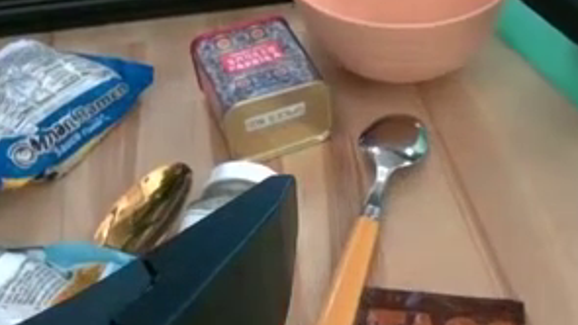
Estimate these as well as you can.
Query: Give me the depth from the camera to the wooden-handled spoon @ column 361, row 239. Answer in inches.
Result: 13.2 inches
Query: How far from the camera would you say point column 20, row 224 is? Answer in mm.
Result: 383 millimeters
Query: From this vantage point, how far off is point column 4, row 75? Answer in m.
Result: 0.402 meters
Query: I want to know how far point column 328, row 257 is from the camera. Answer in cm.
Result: 34.1 centimeters
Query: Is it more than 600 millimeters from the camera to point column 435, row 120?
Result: nope
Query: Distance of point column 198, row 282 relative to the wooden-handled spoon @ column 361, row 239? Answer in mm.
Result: 269 millimeters
